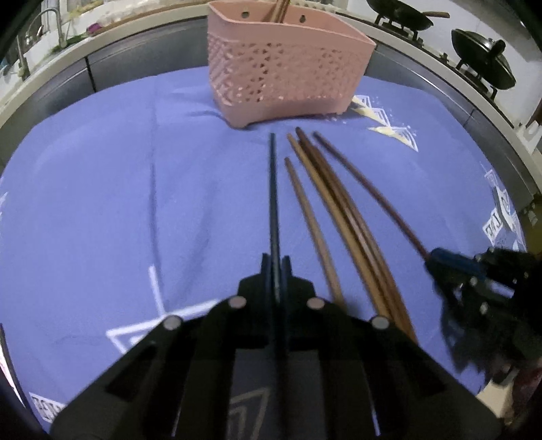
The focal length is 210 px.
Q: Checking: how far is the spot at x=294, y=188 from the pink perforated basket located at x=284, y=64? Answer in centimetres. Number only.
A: 10.7
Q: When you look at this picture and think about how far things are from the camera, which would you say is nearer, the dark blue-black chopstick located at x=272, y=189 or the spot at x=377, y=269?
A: spot at x=377, y=269
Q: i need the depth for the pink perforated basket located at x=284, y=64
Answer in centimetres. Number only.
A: 14.2
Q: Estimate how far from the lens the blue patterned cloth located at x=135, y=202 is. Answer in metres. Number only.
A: 0.131
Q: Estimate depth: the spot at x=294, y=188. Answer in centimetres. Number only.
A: 15.9
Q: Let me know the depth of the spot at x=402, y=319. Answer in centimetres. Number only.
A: 11.3
